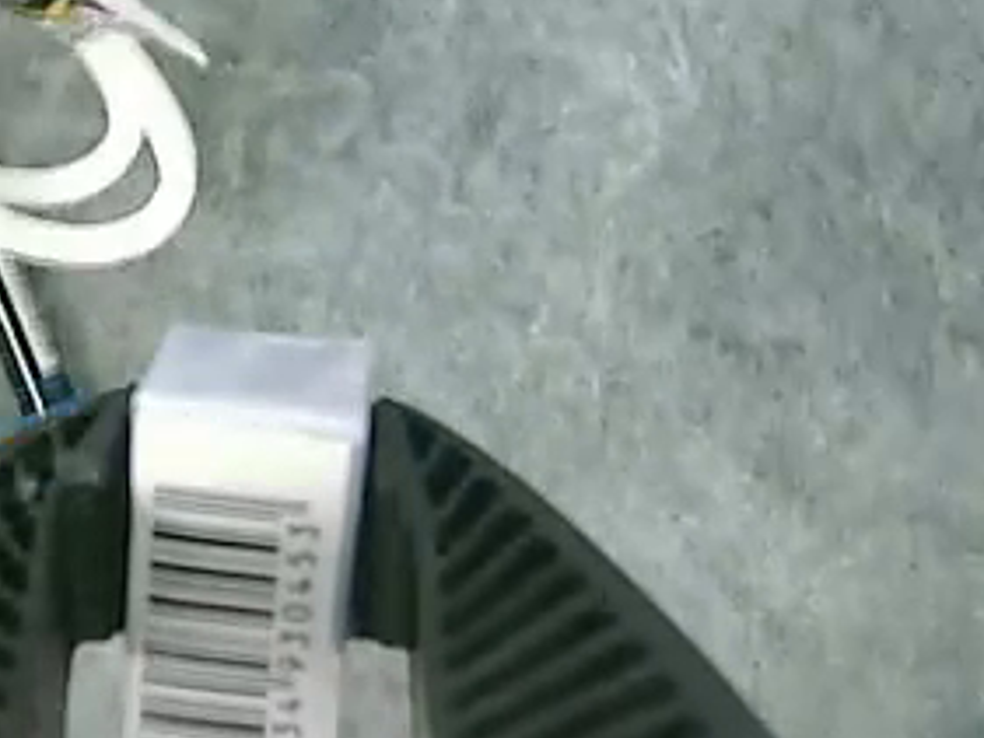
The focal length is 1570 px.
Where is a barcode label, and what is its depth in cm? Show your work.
Position in the image: (215, 683)
Opposite edges: (141, 663), (273, 676)
Span in pixels = √((273 - 141)² + (676 - 663)²) = 133 px
Physical span ≈ 1.0 cm
Distance = focal length × physical span / span in pixels = 1570 × 1.0 / 133 = 11.8 cm
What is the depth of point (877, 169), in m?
0.300
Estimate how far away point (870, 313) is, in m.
0.299
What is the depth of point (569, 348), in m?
0.296
